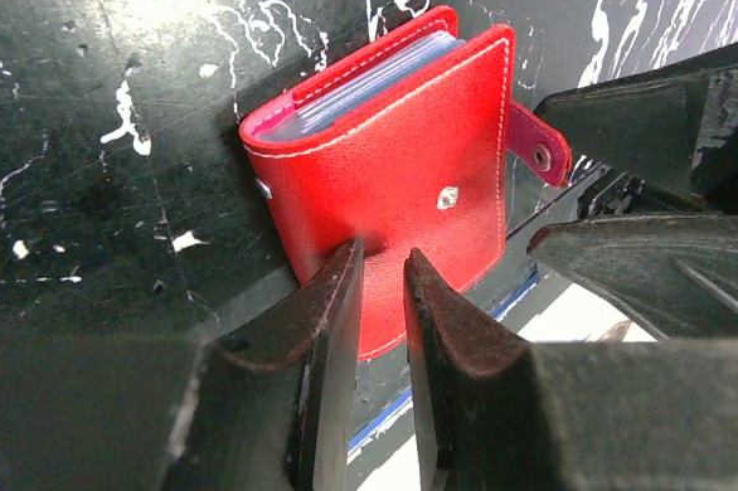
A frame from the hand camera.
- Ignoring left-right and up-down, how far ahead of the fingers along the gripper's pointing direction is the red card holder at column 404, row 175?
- 1.0 centimetres
